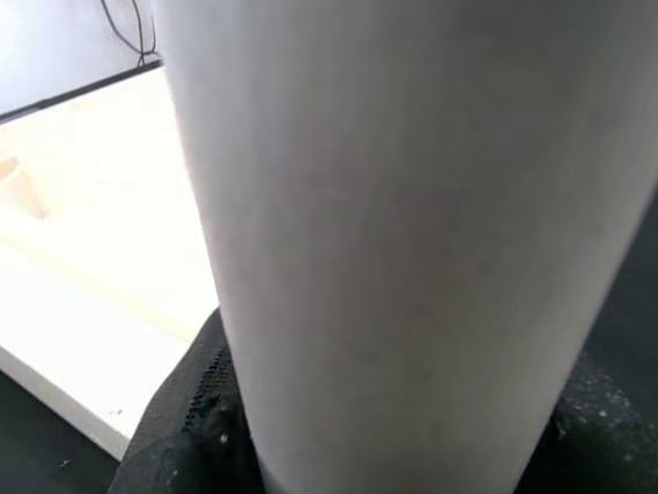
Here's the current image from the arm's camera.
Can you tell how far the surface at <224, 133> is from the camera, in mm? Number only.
46
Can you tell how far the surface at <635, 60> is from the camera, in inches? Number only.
1.5
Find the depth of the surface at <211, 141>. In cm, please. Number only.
4.7
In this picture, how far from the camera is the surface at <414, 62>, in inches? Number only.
1.5
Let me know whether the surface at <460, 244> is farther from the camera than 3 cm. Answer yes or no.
Yes.
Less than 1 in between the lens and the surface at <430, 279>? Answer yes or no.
No.
